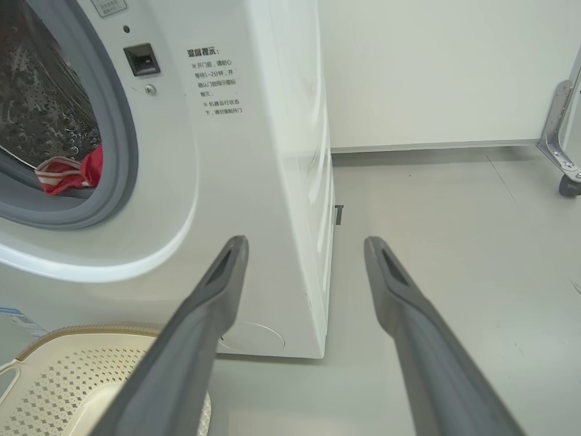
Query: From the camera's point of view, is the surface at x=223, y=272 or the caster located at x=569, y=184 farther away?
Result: the caster located at x=569, y=184
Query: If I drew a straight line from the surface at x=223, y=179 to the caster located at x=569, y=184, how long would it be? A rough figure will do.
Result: around 852 mm
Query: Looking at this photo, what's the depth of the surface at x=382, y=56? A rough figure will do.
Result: around 736 mm
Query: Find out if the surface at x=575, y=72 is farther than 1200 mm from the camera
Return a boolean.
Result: false
